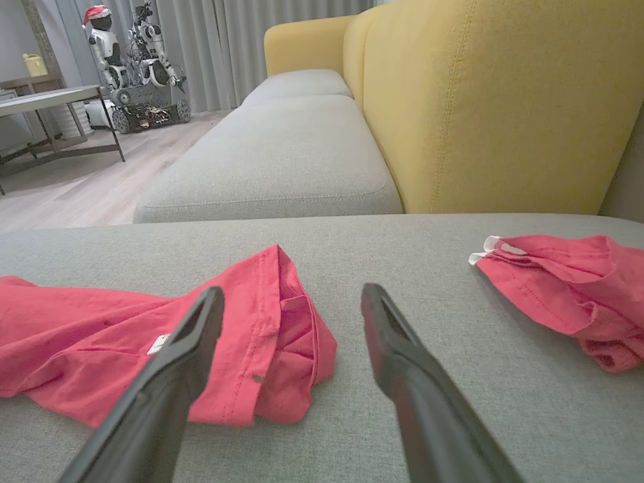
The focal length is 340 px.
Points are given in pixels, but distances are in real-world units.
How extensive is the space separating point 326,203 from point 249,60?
11.341 ft

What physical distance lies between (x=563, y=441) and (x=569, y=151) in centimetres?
49.8

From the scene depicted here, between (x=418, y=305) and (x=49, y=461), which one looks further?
(x=418, y=305)

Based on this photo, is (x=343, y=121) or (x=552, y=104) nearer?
(x=552, y=104)

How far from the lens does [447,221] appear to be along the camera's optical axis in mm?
469

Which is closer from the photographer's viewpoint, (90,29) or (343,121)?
(343,121)

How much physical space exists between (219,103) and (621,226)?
3.86 meters

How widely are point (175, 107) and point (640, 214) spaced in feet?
11.32

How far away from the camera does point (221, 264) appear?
1.253 feet

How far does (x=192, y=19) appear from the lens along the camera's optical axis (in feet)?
10.95

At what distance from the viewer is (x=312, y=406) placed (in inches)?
9.12

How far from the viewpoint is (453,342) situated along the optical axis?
276mm

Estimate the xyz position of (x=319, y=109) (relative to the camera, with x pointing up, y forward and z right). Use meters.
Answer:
(0.461, 1.247, -0.012)

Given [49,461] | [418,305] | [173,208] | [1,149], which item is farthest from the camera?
[1,149]

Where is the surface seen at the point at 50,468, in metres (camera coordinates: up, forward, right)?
(-0.153, 0.198, -0.183)

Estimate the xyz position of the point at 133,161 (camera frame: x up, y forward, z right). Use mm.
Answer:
(542, 2229, -1267)

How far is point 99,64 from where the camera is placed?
10.425ft

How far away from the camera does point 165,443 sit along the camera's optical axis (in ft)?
0.20

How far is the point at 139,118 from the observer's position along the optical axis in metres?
3.07

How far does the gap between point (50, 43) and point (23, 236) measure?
3474mm

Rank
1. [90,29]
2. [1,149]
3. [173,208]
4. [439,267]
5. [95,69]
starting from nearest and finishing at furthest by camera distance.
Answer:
[439,267] < [173,208] < [1,149] < [90,29] < [95,69]

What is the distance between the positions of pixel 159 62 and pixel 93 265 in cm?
340.6

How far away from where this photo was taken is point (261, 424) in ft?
0.72
